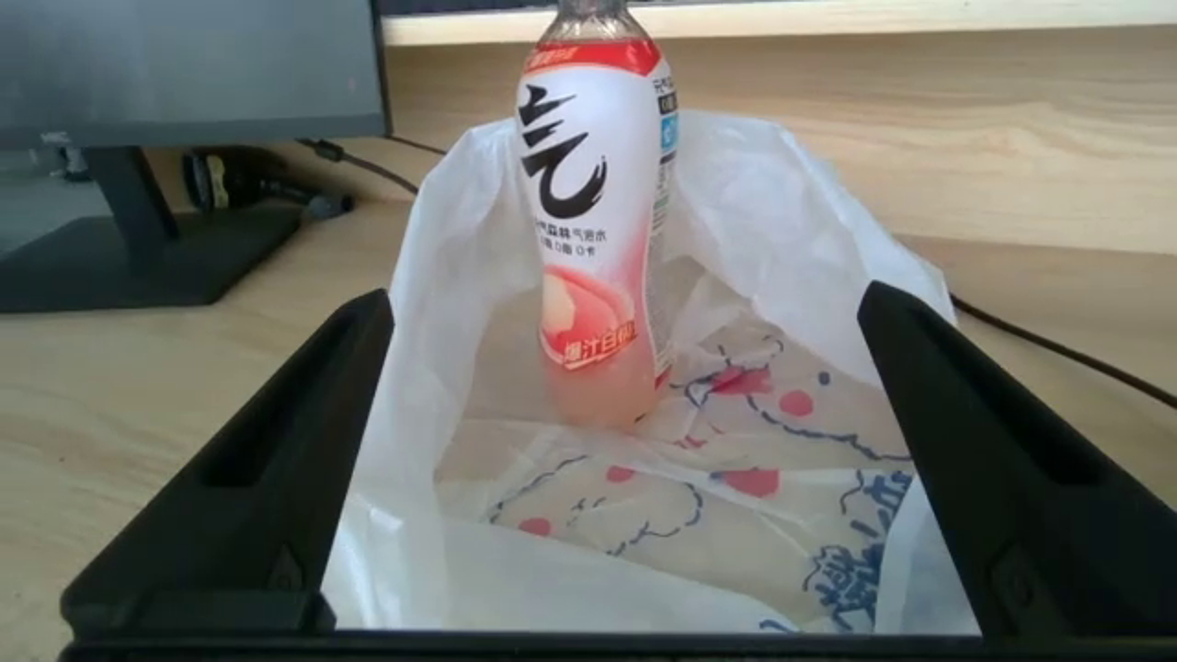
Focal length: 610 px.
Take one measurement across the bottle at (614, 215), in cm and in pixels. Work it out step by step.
Physical size ≈ 5.6 cm
Opposite edges: (532, 215), (664, 215)
Size in the image = 664 - 532 = 132 px
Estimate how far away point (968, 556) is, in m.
0.09
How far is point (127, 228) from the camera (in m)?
0.53
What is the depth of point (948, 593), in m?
0.20
